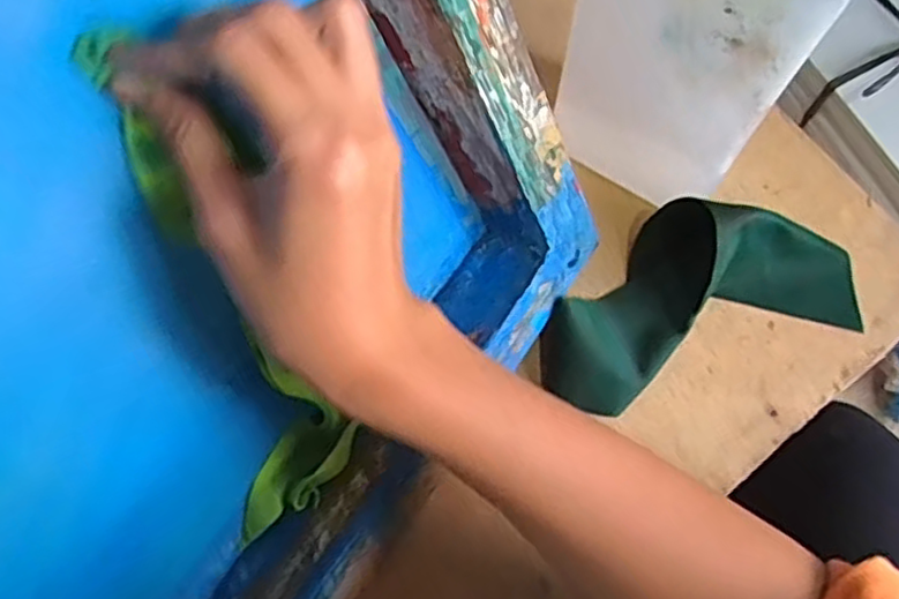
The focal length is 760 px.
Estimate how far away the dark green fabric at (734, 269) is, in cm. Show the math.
Opposite edges: (539, 365), (849, 256)
True size ≈ 16.7 cm
Size in the image = √((849 - 539)² + (365 - 256)²) = 329 px
Depth = focal length · true size / size in the image = 760 · 16.7 / 329 = 38.6 cm
